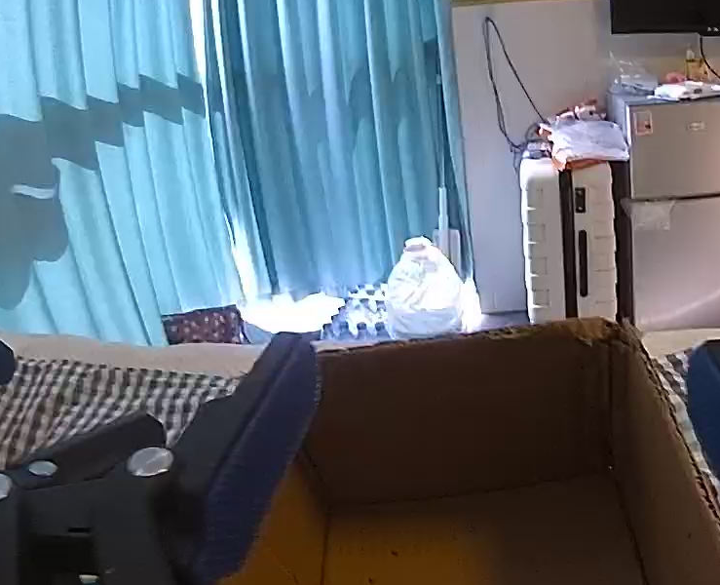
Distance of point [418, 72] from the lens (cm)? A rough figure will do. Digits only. 204
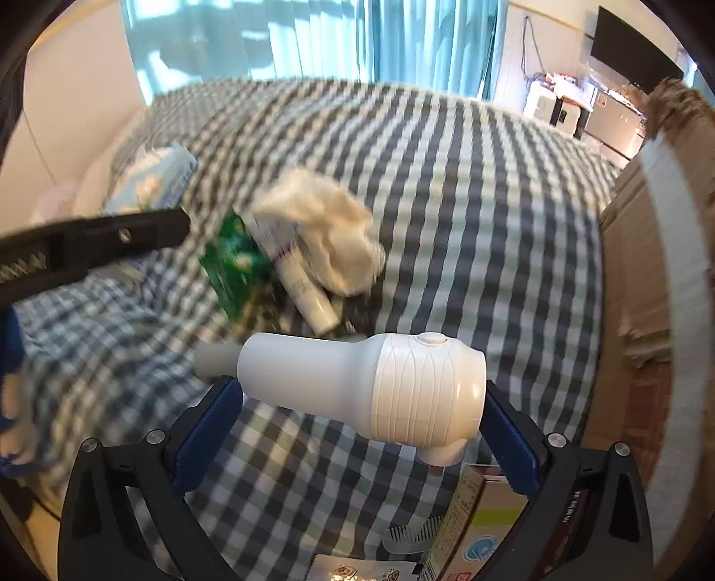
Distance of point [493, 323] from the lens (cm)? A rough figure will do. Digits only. 16
